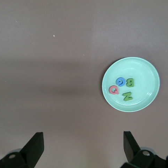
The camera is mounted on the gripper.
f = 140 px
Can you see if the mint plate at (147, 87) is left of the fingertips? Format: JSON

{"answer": false}

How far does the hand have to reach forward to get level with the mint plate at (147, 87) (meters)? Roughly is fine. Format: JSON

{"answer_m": 0.32}

